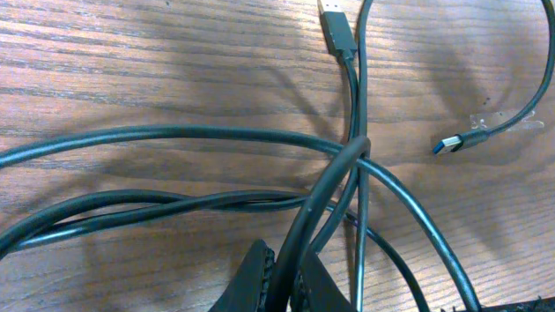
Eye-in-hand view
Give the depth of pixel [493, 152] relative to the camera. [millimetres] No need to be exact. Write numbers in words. one hundred ninety-seven millimetres
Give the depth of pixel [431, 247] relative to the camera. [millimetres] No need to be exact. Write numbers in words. one hundred sixty-three millimetres
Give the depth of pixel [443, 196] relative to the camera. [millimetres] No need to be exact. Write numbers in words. one hundred seventy-four millimetres
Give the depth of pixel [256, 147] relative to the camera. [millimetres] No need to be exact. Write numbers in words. one hundred forty-two millimetres
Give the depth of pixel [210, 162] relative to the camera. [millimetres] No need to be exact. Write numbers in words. one hundred thirty-three millimetres
